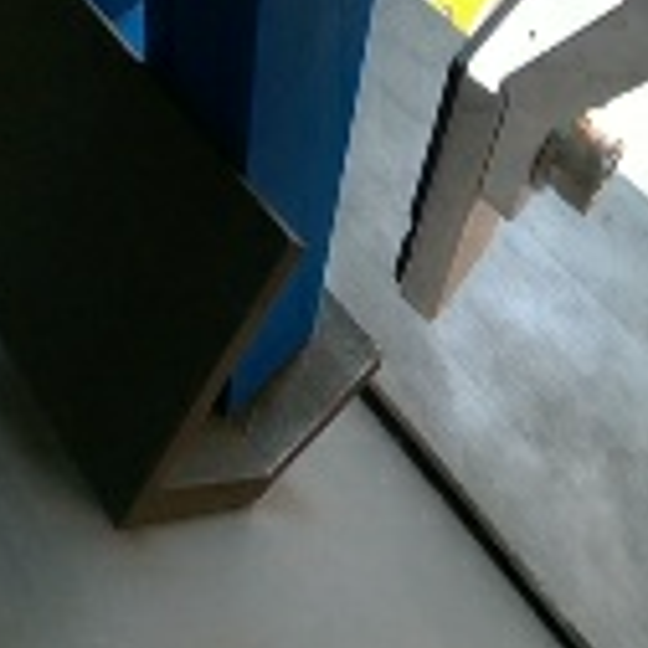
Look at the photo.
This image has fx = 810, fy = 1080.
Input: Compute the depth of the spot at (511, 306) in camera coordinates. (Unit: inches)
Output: around 15.7 in
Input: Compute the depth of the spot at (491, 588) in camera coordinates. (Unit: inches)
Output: around 12.4 in
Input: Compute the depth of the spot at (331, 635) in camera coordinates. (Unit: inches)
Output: around 7.0 in
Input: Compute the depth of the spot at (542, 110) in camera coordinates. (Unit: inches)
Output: around 4.0 in
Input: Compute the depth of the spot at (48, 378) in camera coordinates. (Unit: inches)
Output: around 5.7 in
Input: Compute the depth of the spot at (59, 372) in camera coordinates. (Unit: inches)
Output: around 5.7 in
